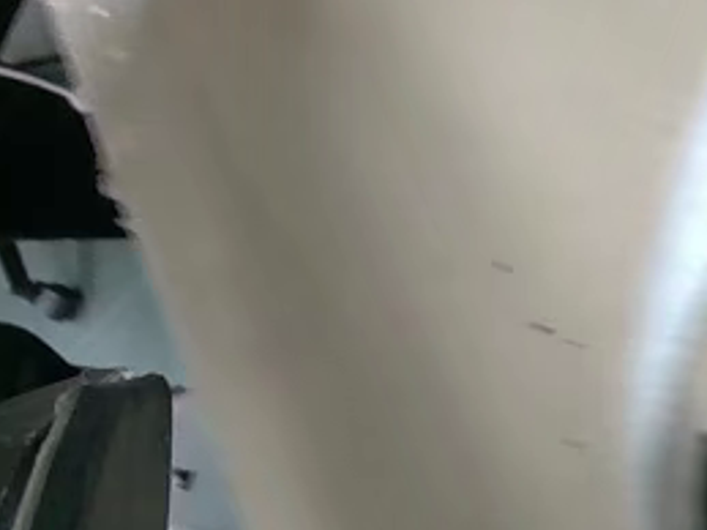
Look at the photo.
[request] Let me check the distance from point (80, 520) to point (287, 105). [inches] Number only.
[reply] 5.2
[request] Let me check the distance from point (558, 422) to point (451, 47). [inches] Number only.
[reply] 2.5
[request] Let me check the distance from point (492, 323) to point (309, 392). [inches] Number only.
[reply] 1.4
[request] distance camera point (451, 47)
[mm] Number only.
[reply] 170
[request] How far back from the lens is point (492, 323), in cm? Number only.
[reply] 15.0
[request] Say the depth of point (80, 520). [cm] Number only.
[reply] 6.9
